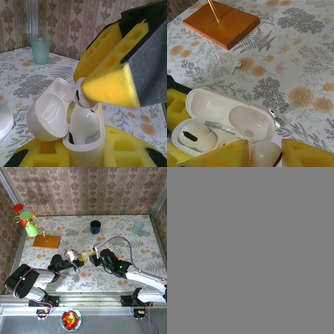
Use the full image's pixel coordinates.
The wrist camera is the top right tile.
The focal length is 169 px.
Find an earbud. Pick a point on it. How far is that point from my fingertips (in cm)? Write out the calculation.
Where the fingertips would meet: pixel (264, 147), depth ≈ 9.3 cm
Earbud: pixel (262, 161), depth ≈ 8.3 cm
Forward = object depth − fingertip depth = 8.3 − 9.3 = -1.0 cm
Right of the fingertips ≈ -0.1 cm
Down from the fingertips ≈ 0.3 cm
Distance = √(forward² + right² + down²) = √((-1.0)² + (-0.1)² + 0.3²) = 1.0 cm
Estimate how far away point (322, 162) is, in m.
0.07
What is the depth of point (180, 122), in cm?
10.8
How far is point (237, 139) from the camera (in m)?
0.10
